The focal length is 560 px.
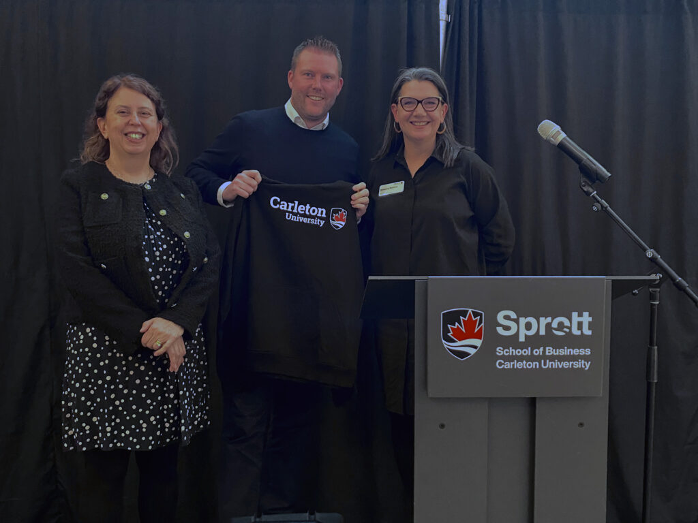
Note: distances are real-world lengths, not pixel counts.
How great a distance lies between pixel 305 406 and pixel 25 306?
1.32 metres

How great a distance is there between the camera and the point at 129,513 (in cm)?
257

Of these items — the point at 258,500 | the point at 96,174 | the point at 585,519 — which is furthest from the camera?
the point at 258,500

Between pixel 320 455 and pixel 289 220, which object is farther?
pixel 320 455

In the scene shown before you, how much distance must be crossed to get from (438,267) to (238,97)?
122cm

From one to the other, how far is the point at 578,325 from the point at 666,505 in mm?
1817

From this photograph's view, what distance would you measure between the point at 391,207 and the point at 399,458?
3.17ft

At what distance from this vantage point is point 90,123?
191 cm

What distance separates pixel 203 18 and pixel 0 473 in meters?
2.21

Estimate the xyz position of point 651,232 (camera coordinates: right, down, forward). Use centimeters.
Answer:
(139, -13, 260)

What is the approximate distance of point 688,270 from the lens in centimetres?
261

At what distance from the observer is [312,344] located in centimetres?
212

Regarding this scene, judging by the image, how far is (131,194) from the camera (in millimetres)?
1809

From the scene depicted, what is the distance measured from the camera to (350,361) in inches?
83.2

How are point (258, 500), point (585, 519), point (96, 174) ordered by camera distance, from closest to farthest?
point (585, 519), point (96, 174), point (258, 500)

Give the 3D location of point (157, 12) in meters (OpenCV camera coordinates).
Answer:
(-0.84, -1.09, 2.48)

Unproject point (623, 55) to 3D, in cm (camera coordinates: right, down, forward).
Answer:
(125, -94, 257)

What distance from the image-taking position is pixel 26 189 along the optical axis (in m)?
2.49

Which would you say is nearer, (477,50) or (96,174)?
(96,174)

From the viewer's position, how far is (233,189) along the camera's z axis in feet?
6.82

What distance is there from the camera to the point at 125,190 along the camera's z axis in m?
1.81

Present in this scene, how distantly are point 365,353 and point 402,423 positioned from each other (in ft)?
1.55

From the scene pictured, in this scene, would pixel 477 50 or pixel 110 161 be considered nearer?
pixel 110 161
